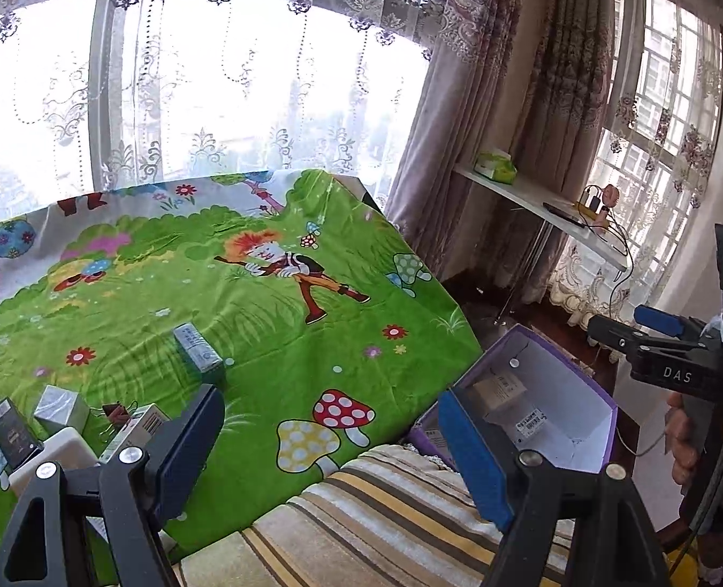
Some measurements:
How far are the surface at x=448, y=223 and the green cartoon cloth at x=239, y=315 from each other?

107.3 cm.

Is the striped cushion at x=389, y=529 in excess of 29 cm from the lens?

No.

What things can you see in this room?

A green cartoon cloth, small boxes, a striped cushion, an open bin with a purple rim, curtains, a narrow white shelf and some black gripper arms.

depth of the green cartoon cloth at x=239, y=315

40.3 cm.

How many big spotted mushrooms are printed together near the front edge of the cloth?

Two.

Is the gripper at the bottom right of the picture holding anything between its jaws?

No, nothing is in its jaws.

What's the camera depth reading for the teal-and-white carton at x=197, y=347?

30.3 cm.

